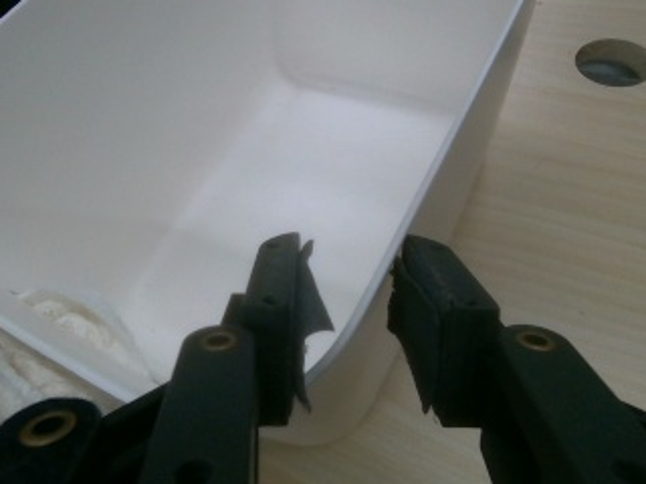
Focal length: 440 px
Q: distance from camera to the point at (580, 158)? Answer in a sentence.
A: The photo places the point at (580, 158) at a depth of 27.7 centimetres.
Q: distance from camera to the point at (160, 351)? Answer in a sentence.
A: The photo places the point at (160, 351) at a depth of 24.8 centimetres.
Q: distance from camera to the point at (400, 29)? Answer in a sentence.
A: The photo places the point at (400, 29) at a depth of 28.0 centimetres.
